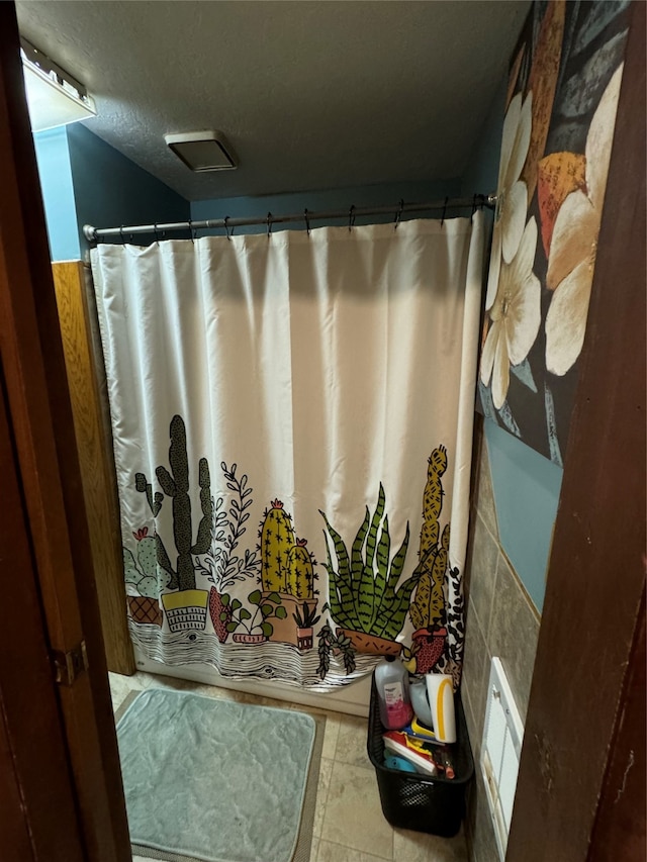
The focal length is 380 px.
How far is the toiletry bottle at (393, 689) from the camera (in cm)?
128.2
